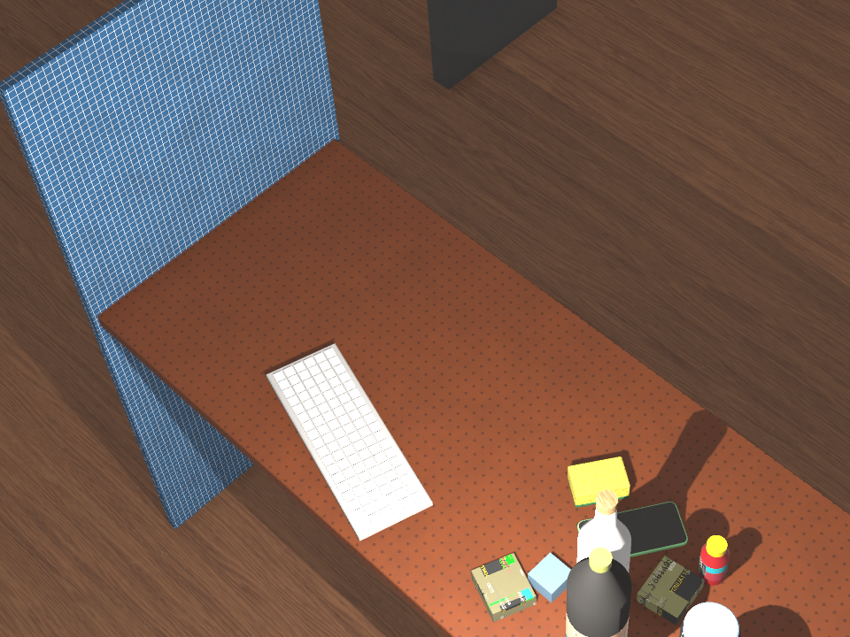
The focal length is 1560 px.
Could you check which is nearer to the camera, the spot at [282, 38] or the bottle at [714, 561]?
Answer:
bottle at [714, 561]
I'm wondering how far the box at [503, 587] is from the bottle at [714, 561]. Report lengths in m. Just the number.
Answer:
0.32
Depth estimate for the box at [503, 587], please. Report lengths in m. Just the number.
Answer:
2.36
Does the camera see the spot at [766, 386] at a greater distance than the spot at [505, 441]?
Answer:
Yes
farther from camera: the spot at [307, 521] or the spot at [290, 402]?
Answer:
spot at [307, 521]
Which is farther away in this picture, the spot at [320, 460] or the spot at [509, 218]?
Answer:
spot at [509, 218]
